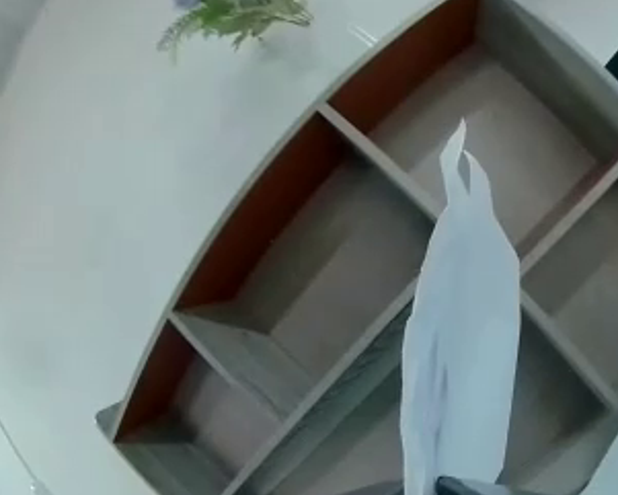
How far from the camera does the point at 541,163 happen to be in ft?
1.187

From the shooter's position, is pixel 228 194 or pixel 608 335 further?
pixel 228 194

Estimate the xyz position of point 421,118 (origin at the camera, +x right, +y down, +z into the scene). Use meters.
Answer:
(0.149, -0.194, 0.436)

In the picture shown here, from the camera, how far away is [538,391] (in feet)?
1.078

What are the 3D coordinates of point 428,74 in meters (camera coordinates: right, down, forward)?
(0.150, -0.259, 0.425)

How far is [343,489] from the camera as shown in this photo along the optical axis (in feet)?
1.464

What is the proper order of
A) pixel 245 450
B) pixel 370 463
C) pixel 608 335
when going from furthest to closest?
pixel 245 450 > pixel 370 463 > pixel 608 335

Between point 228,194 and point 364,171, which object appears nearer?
point 364,171

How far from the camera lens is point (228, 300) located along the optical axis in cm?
52.3

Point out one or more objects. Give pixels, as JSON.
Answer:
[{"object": "sheet", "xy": [458, 325]}]

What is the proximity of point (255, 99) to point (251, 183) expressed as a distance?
243 millimetres

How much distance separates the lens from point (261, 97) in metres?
0.540

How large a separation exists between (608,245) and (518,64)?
292mm

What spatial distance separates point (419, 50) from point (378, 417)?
1.706ft

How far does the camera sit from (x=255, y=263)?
512mm

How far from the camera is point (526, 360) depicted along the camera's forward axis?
34.1 centimetres

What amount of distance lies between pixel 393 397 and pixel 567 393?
276 mm

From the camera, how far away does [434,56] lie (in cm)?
39.5
